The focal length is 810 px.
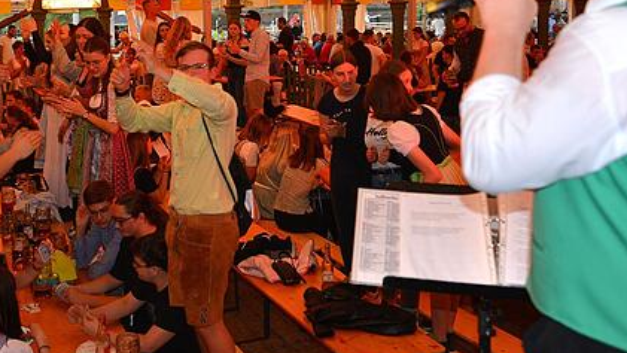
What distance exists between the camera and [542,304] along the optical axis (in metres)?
1.20

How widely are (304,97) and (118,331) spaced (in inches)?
334

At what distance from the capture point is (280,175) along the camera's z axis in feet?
18.1

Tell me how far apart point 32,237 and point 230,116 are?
1.47 meters

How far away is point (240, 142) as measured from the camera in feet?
18.3

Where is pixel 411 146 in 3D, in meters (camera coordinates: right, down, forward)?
(0.31, -0.10, 2.62)

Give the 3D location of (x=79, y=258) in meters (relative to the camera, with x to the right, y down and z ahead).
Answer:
(-1.31, 0.46, 4.48)

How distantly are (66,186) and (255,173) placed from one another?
134cm

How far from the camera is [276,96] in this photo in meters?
10.4

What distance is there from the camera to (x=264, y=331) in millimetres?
5015

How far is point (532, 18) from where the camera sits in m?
1.12

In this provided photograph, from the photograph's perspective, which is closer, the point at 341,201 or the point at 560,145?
the point at 560,145

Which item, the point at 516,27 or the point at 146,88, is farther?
the point at 146,88

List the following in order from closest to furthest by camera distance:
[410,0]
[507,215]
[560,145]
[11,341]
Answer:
[560,145]
[507,215]
[11,341]
[410,0]

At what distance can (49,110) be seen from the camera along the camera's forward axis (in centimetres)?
564

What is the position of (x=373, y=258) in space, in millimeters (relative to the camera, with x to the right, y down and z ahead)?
(127, 178, 1830)

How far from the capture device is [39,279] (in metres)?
3.91

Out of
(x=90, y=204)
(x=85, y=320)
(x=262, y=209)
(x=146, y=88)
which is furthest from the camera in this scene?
(x=146, y=88)

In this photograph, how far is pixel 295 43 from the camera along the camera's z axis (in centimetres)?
1667

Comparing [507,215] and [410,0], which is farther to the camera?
[410,0]

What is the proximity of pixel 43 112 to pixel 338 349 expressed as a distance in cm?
348

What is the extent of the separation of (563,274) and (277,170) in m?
4.39

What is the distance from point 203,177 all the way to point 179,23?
2341 mm
